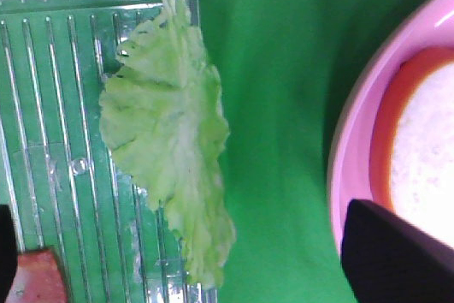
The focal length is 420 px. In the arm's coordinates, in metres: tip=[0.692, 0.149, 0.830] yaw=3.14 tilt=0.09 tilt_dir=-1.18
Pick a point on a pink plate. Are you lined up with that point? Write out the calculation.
Pink plate: at (430, 27)
Spot straight below the gripper: (181, 140)
Error right in the picture ≈ 0.105 m
Error up in the picture ≈ 0.054 m
Picture right, in the arm's axes = (cos(yaw), sin(yaw)) = (cos(3.14), sin(3.14)) = (-1.000, 0.002)
Picture up, in the arm's axes = (-sin(yaw), cos(yaw)) = (-0.002, -1.000)
Move = error right × picture right + error up × picture up = 0.105 × (-1.000, 0.002) + 0.054 × (-0.002, -1.000) = (-0.105, -0.054) m
Target = tip + move = (0.692, 0.149) + (-0.105, -0.054) = (0.587, 0.095) m
Length of the move = √((-0.105)² + (-0.054)²) = 0.118 m
Lined up (within 0.02 m)? 0.118 ≥ 0.02, so no
